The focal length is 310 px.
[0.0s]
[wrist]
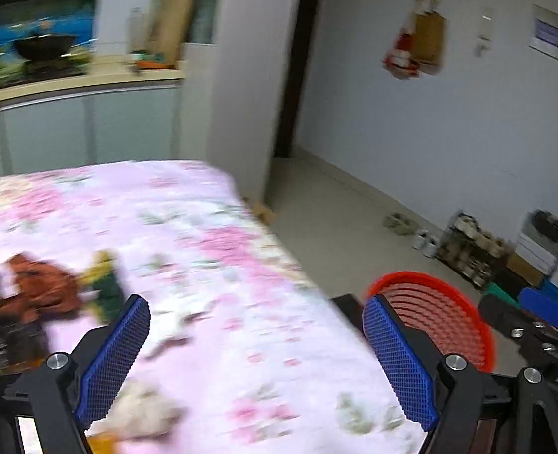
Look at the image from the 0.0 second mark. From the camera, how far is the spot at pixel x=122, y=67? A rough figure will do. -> 1106 millimeters
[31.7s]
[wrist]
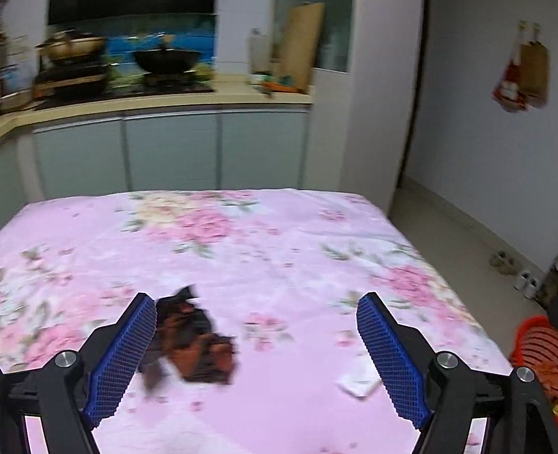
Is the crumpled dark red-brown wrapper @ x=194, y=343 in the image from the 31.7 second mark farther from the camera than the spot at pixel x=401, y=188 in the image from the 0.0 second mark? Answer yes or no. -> no
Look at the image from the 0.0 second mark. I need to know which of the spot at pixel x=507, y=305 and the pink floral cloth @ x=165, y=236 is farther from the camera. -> the pink floral cloth @ x=165, y=236
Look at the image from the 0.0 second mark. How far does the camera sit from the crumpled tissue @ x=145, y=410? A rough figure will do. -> 168 millimeters
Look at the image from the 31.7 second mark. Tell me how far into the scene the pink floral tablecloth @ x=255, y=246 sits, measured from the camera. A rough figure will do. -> 410 millimeters
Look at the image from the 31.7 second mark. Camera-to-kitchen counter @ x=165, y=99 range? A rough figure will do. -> 979 millimeters
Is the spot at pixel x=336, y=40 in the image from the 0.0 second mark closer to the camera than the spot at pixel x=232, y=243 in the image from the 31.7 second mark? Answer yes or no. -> no
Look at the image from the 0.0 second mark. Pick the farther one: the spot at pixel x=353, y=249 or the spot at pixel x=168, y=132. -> the spot at pixel x=353, y=249
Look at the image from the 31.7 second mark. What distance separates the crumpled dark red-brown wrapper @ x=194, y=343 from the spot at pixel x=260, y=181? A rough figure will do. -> 1129 millimeters
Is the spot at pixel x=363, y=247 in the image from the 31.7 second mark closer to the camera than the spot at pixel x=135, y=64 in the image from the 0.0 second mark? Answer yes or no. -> yes
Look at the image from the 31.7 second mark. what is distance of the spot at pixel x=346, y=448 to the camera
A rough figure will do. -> 191 millimeters
